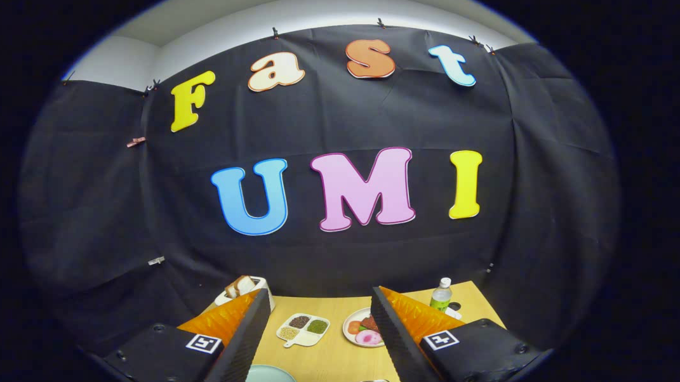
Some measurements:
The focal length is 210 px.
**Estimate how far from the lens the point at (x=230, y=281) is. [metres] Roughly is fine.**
0.80 m.

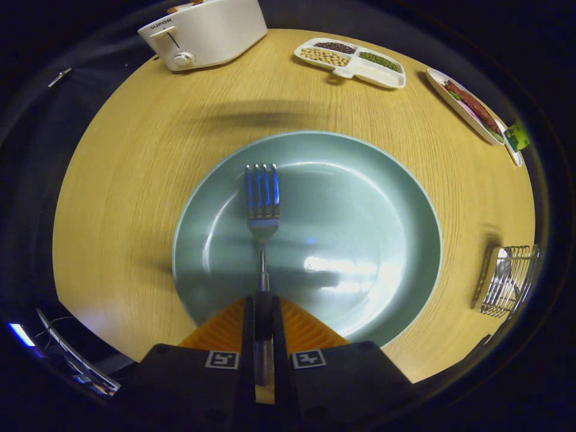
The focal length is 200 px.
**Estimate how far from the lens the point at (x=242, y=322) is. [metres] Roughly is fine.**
0.09 m.

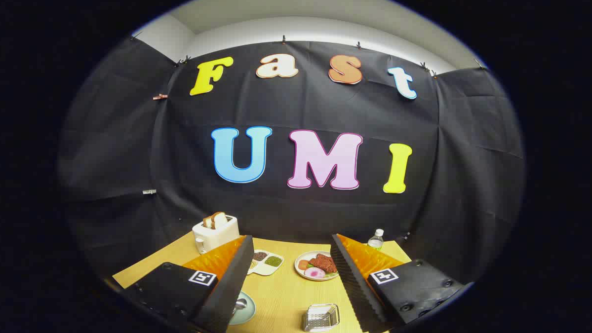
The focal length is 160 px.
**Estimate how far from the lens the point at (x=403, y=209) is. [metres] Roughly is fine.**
0.79 m.

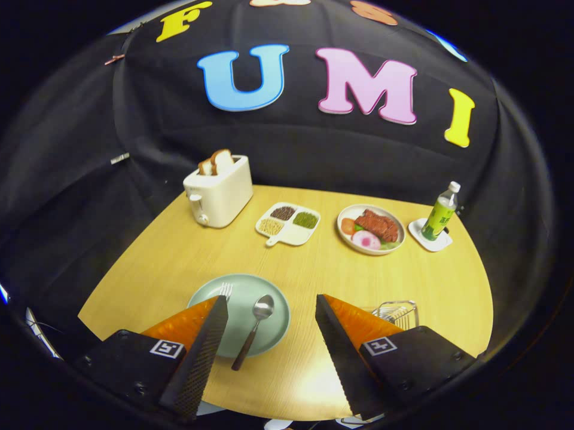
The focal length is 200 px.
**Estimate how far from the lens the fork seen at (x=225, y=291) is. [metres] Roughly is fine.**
0.37 m.

